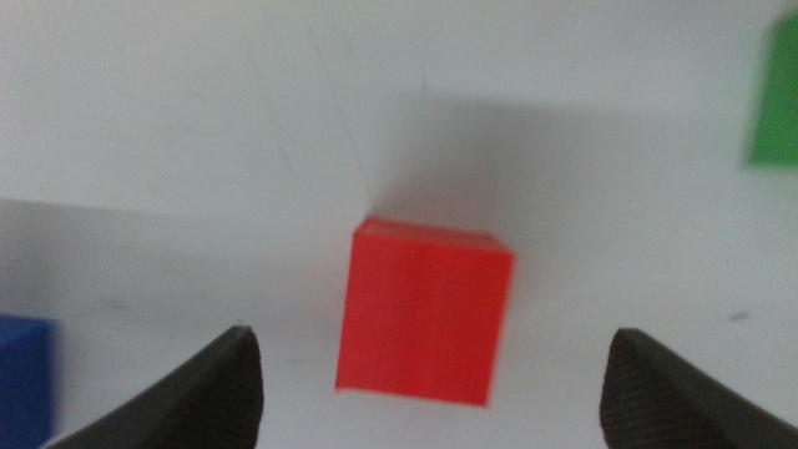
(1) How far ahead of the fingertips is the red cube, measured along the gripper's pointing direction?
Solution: approx. 5.3 centimetres
